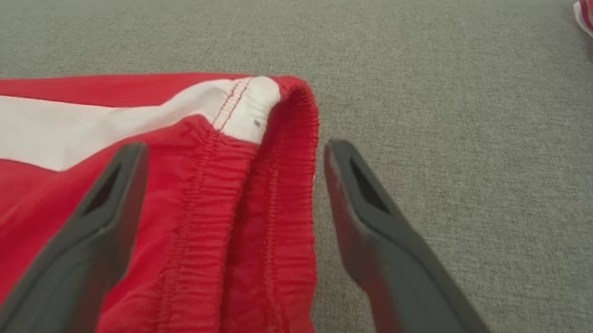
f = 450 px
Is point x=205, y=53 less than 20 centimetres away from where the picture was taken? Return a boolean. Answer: False
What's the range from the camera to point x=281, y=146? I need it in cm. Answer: 15.2 centimetres, roughly.
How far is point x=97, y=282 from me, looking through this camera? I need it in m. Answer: About 0.076 metres from the camera.
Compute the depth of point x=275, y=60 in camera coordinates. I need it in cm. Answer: Looks like 26.7 centimetres.
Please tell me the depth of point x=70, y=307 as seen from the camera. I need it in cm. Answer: Estimated at 6.8 centimetres.
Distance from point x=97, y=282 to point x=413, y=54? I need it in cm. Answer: About 23.9 centimetres, straight-line.
